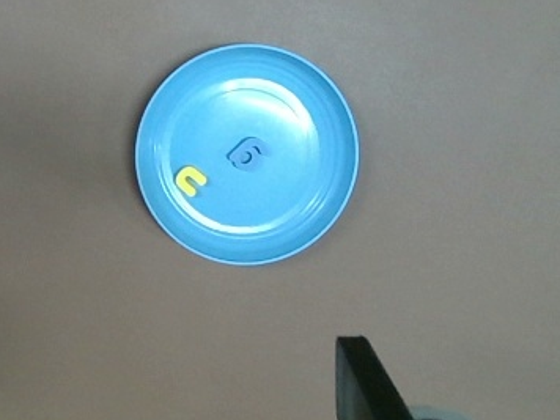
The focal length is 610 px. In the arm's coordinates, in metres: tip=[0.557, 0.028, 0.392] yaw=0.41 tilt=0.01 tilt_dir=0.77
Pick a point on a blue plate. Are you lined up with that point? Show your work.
Blue plate: at (249, 139)
Going straight down, the gripper lands at: (179, 142)
Gap right in the picture ≈ 0.063 m
Gap up in the picture ≈ 0.002 m
Picture right, in the arm's axes = (cos(yaw), sin(yaw)) = (cos(0.41), sin(0.41)) = (0.917, 0.399)
Picture up, in the arm's axes = (-sin(yaw), cos(yaw)) = (-0.399, 0.917)
Move = gap right × picture right + gap up × picture up = 0.063 × (0.917, 0.399) + 0.002 × (-0.399, 0.917) = (0.057, 0.027) m
New position = tip + move = (0.557, 0.028) + (0.057, 0.027) = (0.614, 0.055) m
Length of the move = √(0.057² + 0.027²) = 0.063 m
Lined up (within 0.02 m)? 0.063 ≥ 0.02, so no
